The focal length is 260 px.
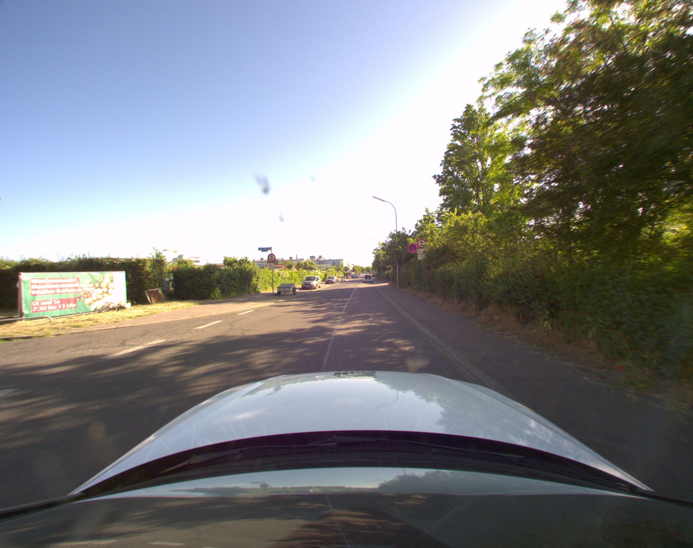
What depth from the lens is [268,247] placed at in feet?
58.6

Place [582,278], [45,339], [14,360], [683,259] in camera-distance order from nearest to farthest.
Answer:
[683,259] → [582,278] → [14,360] → [45,339]

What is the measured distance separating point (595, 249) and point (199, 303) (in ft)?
53.7

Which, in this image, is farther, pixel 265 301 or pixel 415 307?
pixel 265 301

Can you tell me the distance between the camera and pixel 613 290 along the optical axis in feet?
12.1

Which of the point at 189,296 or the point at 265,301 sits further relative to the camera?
the point at 189,296

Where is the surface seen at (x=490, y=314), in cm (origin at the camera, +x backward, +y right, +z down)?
(-722, 386, 114)

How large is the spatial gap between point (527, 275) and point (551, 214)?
1553 mm

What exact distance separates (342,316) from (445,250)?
23.0 ft

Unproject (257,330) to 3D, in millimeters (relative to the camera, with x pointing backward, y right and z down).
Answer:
(-7449, -2697, 1628)

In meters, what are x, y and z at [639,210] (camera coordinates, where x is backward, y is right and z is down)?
(-4.48, 4.98, -1.05)

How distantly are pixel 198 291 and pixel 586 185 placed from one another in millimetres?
18946

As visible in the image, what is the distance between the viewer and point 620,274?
3.54 m

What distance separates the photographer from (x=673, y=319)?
3086 mm

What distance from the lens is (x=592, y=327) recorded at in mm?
4150

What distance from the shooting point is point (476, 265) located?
8246 mm

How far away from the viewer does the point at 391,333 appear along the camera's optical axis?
6652mm

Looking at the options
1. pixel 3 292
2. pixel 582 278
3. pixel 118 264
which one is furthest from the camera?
pixel 3 292

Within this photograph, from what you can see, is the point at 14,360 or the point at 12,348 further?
the point at 12,348

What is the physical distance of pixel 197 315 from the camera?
11071 millimetres

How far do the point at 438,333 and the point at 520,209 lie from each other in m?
3.17

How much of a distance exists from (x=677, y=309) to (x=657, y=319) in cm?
29

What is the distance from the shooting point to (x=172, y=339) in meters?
6.64
